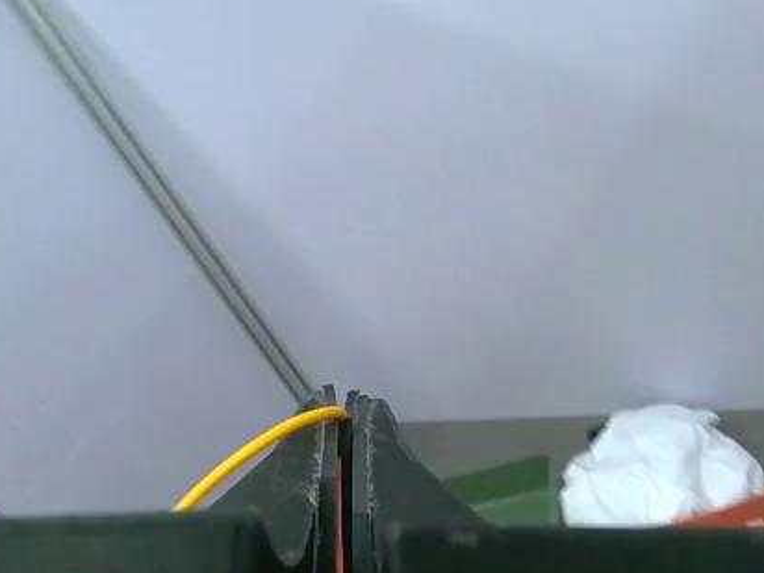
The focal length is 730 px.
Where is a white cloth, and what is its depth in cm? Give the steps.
Position in the image: (661, 466)
Opposite edges: (564, 483), (741, 448)
Size in pixels = sqrt((741 - 564)**2 + (483 - 448)**2) = 180 px
True size ~ 17.7 cm
Distance = focal length * true size / size in pixels = 730 * 17.7 / 180 = 71.8 cm
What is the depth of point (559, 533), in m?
0.034
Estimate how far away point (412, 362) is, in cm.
101.2
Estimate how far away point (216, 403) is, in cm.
103.9
